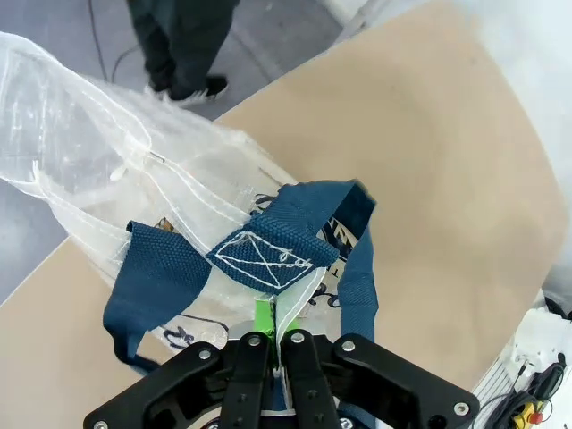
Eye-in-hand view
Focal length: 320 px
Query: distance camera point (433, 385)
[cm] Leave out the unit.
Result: 8.1
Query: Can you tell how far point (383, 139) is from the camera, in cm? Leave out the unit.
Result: 42.1
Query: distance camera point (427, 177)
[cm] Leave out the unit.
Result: 43.6
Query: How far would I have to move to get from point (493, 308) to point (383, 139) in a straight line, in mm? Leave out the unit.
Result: 349
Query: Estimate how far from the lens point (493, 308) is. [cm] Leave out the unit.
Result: 46.3
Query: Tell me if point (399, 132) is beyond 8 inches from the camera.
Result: yes
